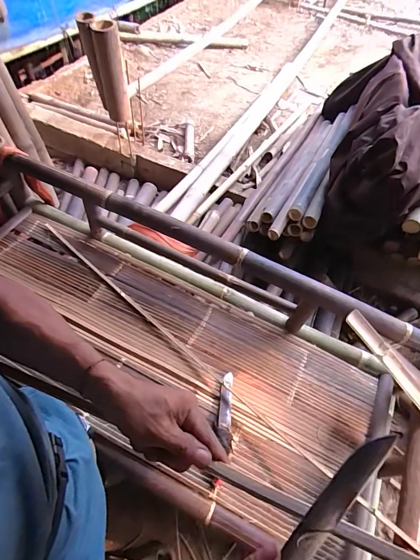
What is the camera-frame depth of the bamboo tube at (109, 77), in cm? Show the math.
Opposite edges: (102, 19), (121, 123)
Real span across the view: about 45.4 cm
Span in pixels = sqrt((121 - 102)^2 + (123 - 19)^2) = 106 px
Focal length: about 330 px
Distance from the camera = focal length * real span / span in pixels = 330 * 45.4 / 106 = 141.3 cm
